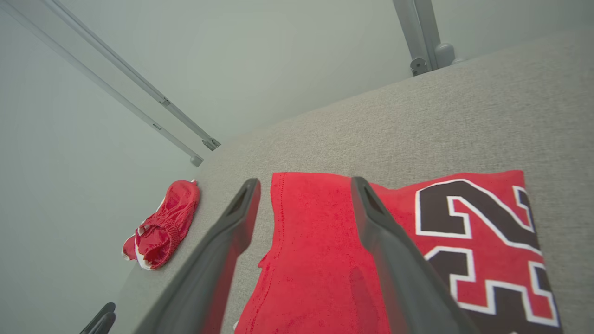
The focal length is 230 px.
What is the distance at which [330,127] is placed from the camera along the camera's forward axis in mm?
360

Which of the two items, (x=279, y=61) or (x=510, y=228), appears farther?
(x=279, y=61)

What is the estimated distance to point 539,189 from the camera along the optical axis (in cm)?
15.4

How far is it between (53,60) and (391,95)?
1.119 meters

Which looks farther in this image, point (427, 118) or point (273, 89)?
point (273, 89)

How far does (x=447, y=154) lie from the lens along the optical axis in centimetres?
21.2

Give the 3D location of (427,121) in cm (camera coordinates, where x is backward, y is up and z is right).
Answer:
(-25.3, 5.1, 14.5)

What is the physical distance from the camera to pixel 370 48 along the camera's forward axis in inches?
23.27

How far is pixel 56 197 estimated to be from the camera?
0.725m

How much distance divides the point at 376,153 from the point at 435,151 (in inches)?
2.38

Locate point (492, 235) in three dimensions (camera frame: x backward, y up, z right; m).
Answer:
(-0.125, -0.039, 0.110)

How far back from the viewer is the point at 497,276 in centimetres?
11.5

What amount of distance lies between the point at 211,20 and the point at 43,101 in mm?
639

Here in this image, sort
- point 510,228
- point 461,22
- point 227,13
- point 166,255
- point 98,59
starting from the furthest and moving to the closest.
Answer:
point 98,59 > point 227,13 > point 461,22 > point 166,255 > point 510,228

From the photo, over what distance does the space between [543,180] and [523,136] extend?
0.045 metres

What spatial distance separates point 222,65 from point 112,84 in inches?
19.59

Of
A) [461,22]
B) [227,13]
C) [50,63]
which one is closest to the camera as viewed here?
[461,22]

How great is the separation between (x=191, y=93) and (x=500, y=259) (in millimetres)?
1071

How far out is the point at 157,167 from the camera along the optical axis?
1004 mm

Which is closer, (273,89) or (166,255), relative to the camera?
(166,255)

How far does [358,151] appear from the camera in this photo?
283mm

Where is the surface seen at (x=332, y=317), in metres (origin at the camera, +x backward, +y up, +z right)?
(-0.160, -0.107, 0.025)

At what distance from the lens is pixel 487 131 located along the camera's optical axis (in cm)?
20.2
